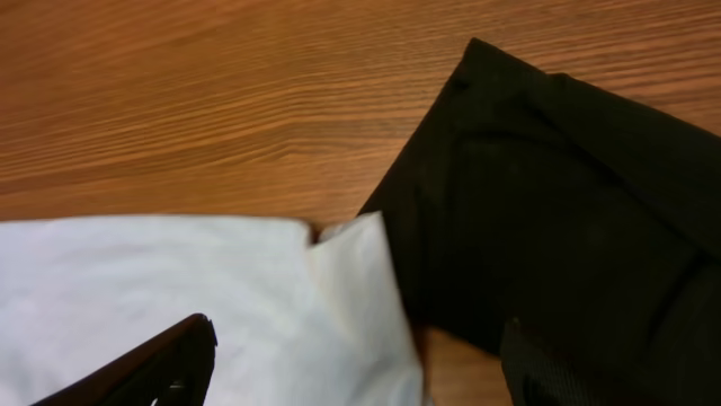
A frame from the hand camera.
[request] Which direction, left or right, aligns the end effector with the black garment at (546, 196)?
[reply] Right
[request] What forward distance along the gripper's pointing direction separates the fingertips from the black garment at (546, 196), in cm?
[reply] Approximately 9.2 cm
